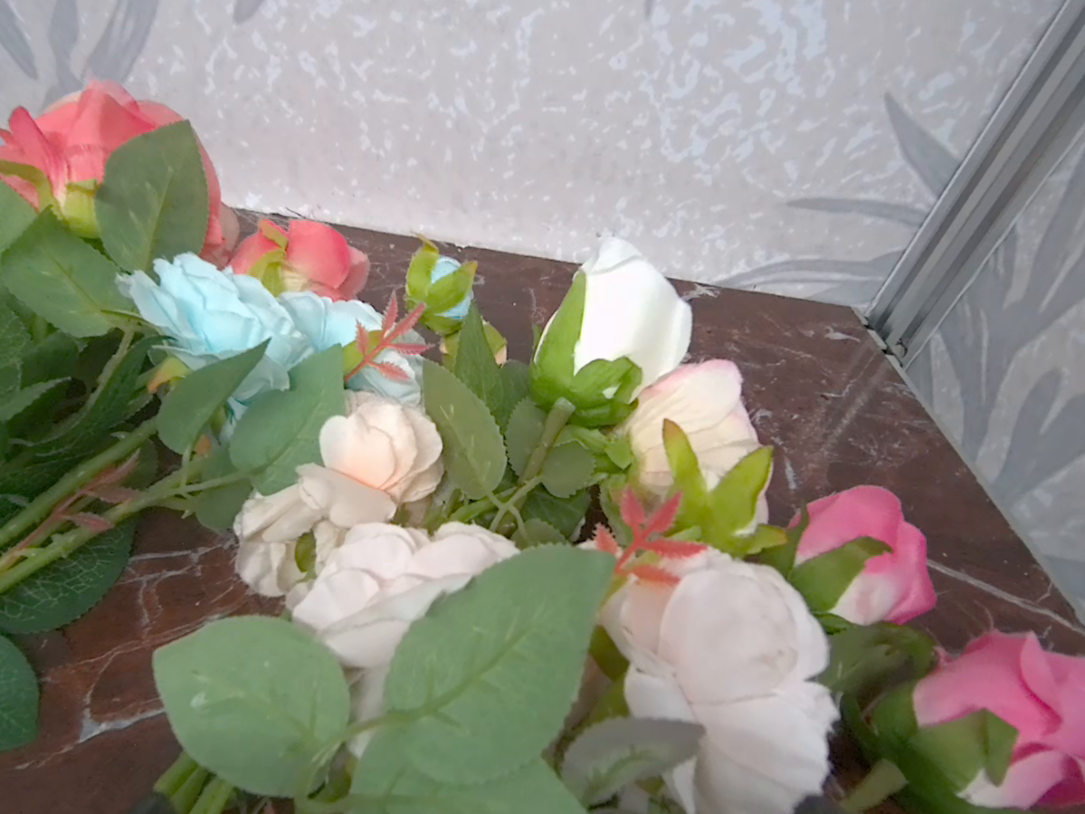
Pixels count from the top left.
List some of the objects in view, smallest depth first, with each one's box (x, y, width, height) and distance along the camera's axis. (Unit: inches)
white artificial rose: [288, 523, 231, 198]; 5.1 in
light blue artificial flower: [119, 254, 193, 149]; 7.5 in
white artificial rose: [233, 393, 210, 204]; 7.6 in
pink artificial rose: [795, 485, 141, 140]; 8.1 in
white artificial rose: [573, 238, 119, 148]; 8.6 in
white artificial rose: [621, 359, 139, 143]; 8.9 in
light blue artificial flower: [277, 291, 147, 114]; 9.4 in
pink artificial rose: [231, 219, 138, 82]; 10.9 in

